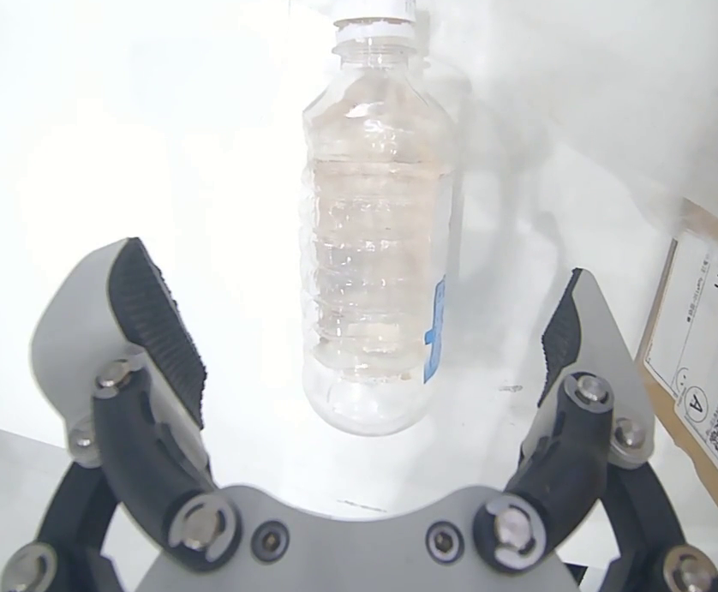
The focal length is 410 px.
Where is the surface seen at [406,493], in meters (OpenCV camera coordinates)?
(0.033, 0.136, 0.294)

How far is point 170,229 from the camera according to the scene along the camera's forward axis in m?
0.23

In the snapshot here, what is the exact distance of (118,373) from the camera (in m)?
0.09

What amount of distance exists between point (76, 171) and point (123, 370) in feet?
0.62

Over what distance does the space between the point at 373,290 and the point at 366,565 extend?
0.11 metres

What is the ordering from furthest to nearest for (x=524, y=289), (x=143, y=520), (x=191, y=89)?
(x=524, y=289) → (x=191, y=89) → (x=143, y=520)

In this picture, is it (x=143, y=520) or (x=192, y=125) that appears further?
(x=192, y=125)

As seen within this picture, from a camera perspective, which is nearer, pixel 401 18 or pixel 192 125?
pixel 401 18

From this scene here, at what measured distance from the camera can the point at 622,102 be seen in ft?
0.54

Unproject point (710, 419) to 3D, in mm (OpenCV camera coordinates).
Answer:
(142, 51, 162)

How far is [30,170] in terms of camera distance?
0.22m

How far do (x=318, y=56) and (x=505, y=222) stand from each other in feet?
0.39

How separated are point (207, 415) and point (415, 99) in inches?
9.77

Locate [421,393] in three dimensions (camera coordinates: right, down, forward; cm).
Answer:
(2.8, 4.4, 18.9)

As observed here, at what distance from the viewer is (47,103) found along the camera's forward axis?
0.20m

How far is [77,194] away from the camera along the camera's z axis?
0.23m

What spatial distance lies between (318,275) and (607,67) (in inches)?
5.93

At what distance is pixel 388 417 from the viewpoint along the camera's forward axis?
7.28 inches

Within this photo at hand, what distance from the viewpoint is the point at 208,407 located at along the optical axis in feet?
0.94

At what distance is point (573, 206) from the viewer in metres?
0.19

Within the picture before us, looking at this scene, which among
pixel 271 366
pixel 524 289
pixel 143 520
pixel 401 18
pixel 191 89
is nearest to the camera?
pixel 143 520

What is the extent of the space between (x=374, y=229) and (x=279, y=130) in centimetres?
8.5

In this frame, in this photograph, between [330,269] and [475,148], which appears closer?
[330,269]
